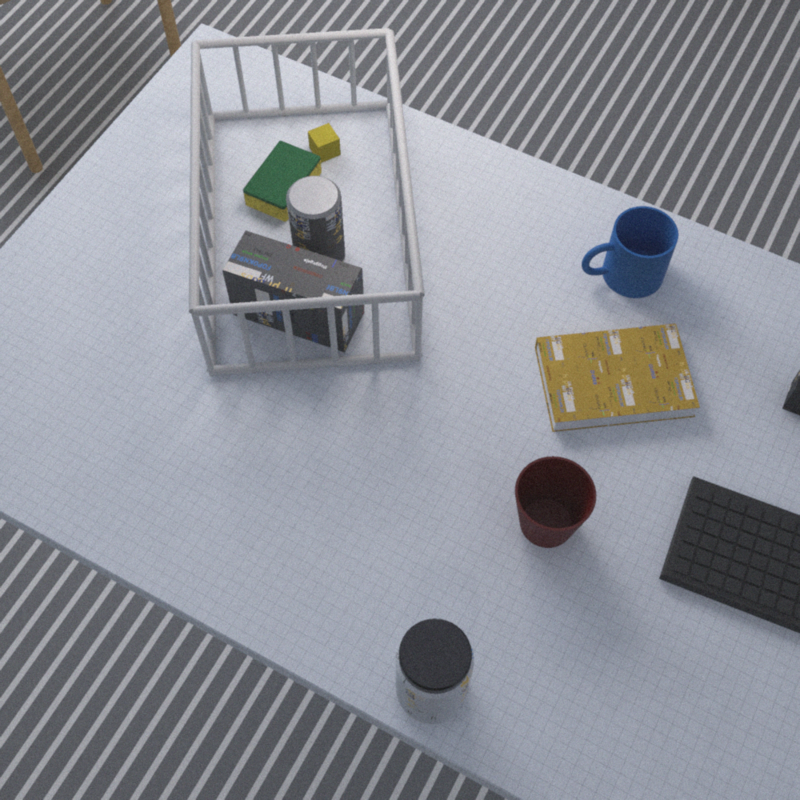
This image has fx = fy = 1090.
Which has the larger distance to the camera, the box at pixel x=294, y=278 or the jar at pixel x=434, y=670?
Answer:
The box sits farther back.
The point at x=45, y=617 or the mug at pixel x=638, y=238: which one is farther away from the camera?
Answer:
That's the point at x=45, y=617.
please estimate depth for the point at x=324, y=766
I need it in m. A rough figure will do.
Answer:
About 1.8 m from the camera.
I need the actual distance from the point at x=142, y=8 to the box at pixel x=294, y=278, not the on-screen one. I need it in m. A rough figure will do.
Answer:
Estimated: 1.7 m.
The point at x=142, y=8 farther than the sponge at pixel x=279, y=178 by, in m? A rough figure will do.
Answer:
My estimate is 1.2 m.
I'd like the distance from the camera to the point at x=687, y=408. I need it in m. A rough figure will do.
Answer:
It's about 1.3 m away.
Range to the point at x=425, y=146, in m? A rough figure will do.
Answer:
1.5 m or so.
